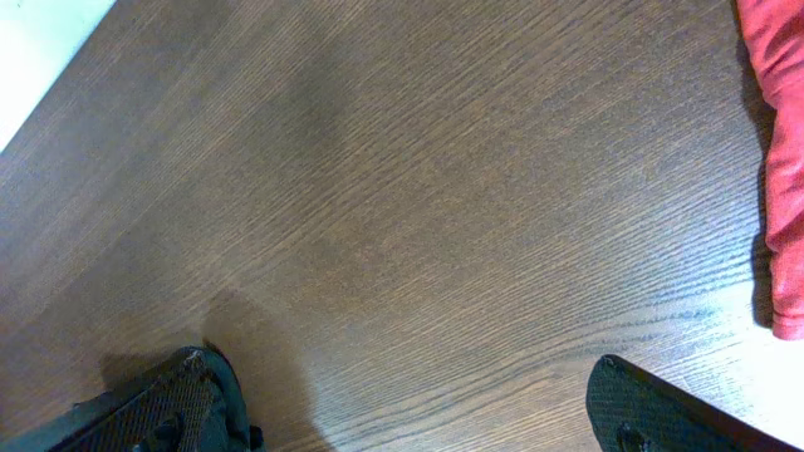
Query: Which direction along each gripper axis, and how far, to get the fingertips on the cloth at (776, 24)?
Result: right: 0.18 metres; up: 0.08 metres; forward: 0.15 metres
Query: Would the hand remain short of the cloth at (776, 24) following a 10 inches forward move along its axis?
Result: no
